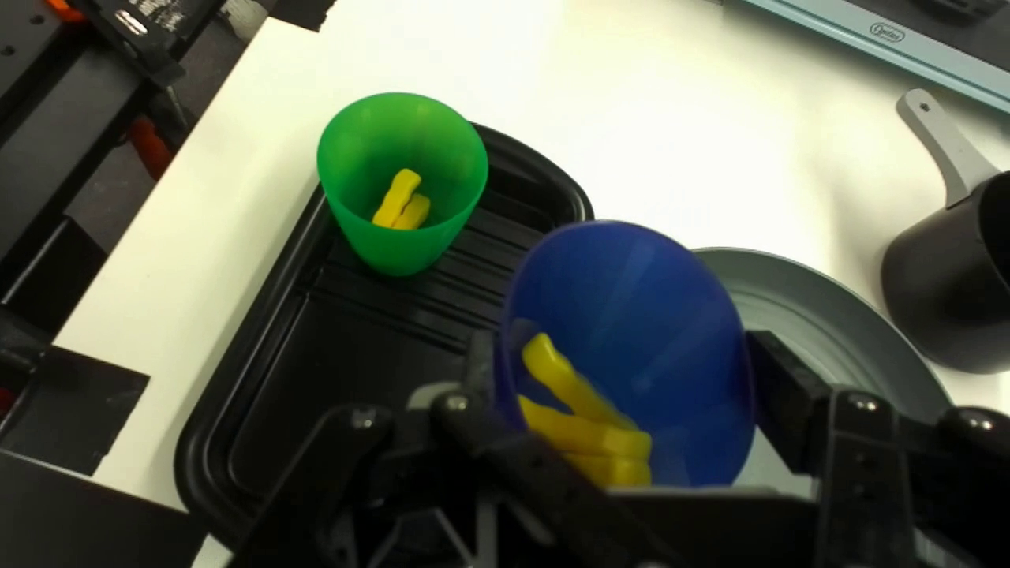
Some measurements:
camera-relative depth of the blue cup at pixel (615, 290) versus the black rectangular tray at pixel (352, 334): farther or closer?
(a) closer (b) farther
(a)
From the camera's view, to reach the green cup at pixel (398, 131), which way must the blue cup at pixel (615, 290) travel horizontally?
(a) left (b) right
(a)
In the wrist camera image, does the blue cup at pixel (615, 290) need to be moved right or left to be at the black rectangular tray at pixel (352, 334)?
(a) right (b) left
(b)
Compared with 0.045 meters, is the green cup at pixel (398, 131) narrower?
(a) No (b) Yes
(a)
